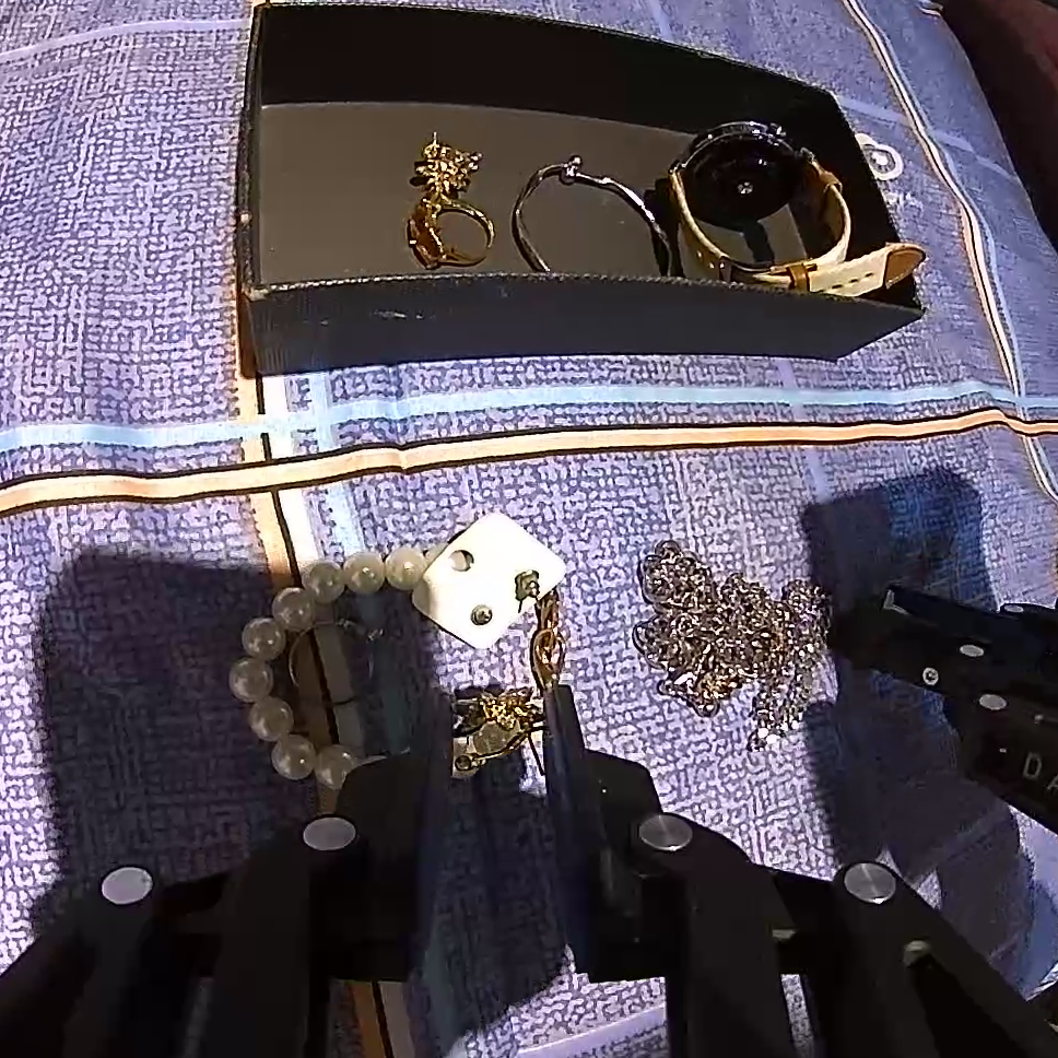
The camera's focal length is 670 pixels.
Query: If the gripper were lined up over the cream-strapped watch but meant to reach the gold earring, which way should it shift in the image, right or left?
A. left
B. right
Result: A
Query: Which would a vertical shutter slit moving right-to-left across the frame expose last, the gold earring or the cream-strapped watch?
A. the cream-strapped watch
B. the gold earring
Result: B
